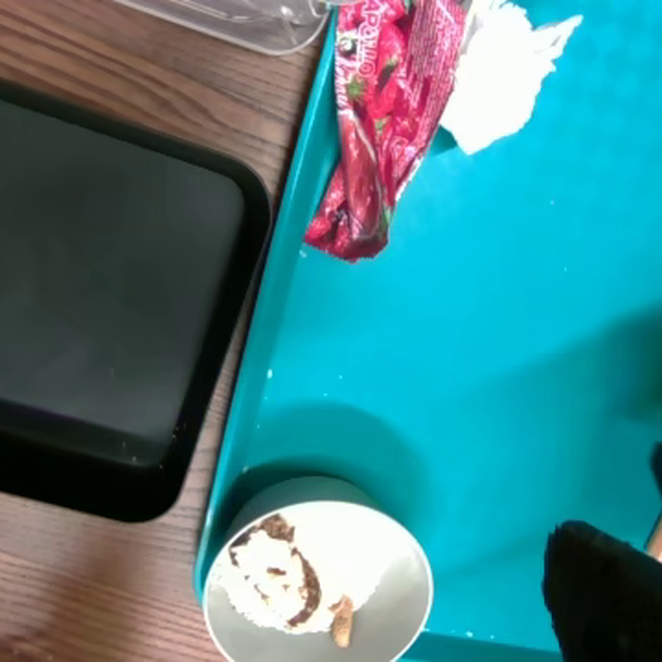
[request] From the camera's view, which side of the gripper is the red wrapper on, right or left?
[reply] right
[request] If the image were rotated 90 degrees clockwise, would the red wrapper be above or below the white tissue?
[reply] above
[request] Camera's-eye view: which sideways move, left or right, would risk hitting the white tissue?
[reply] right
